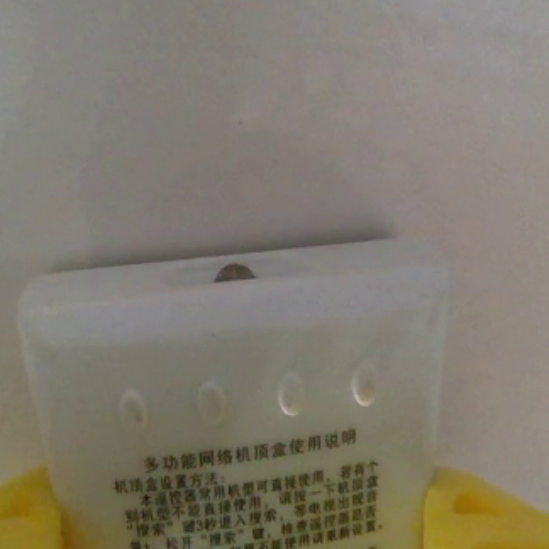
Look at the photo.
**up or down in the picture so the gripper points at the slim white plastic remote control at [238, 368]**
up

